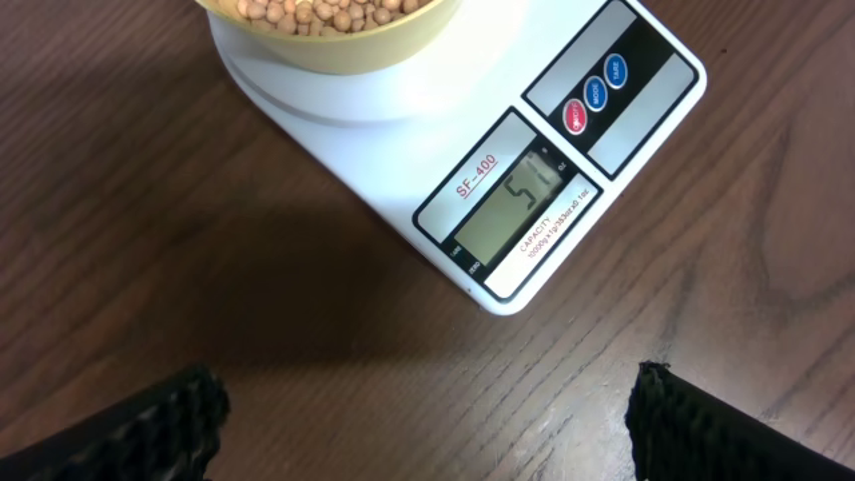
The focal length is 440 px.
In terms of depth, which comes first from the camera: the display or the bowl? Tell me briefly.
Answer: The bowl is the nearer one.
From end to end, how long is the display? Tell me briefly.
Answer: Roughly 51 millimeters at its longest.
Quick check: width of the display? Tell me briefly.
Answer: Somewhere near 19 millimeters.
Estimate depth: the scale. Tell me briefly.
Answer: 187 millimeters from the camera.
